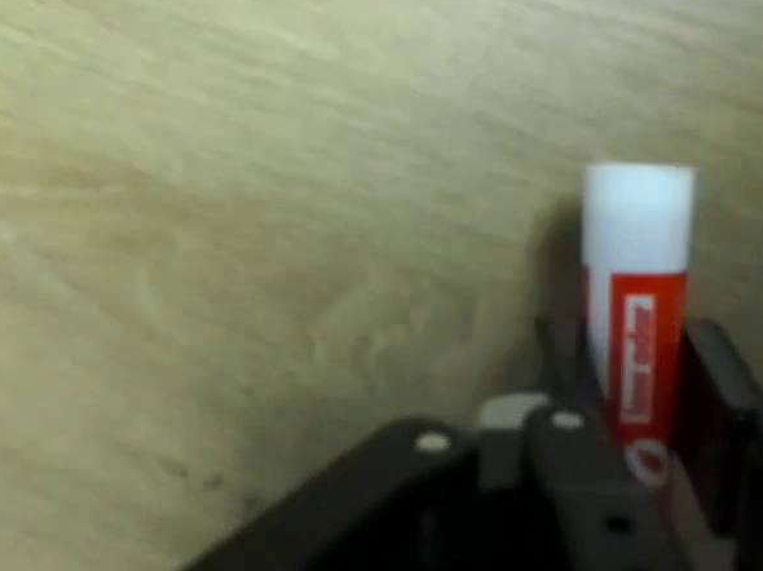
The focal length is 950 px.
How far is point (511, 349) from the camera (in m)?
0.210
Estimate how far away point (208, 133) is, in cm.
20.1
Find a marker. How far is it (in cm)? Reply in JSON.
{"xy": [640, 194], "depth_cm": 15.4}
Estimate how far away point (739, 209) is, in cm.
19.5
